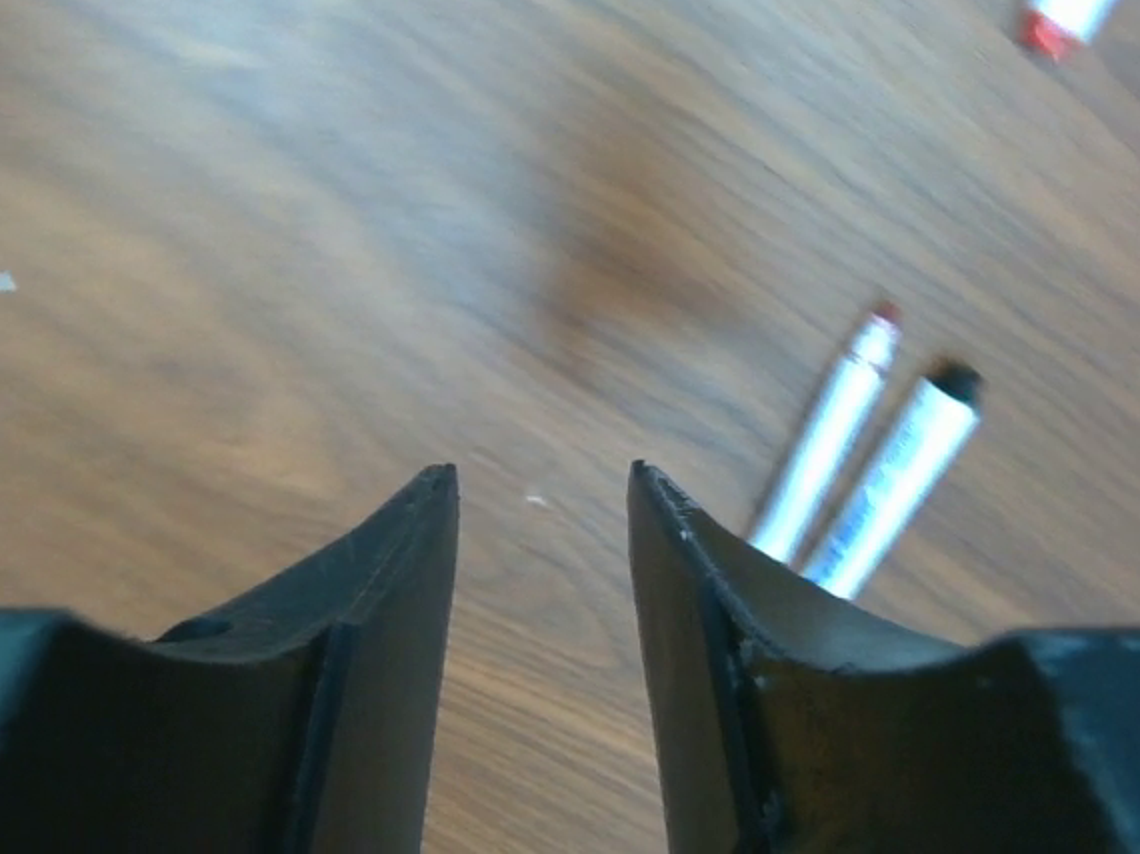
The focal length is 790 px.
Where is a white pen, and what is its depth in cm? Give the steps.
Location: (855, 385)
Opposite edges: (809, 418), (851, 441)
Apparent size = sqrt((851 - 809)**2 + (441 - 418)**2) = 48 px
Physical size ~ 1.3 cm
Distance from the camera = focal length * physical size / apparent size = 790 * 1.3 / 48 = 21.4 cm
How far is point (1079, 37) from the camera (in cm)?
16.5
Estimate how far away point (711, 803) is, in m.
0.07
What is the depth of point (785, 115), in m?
0.18
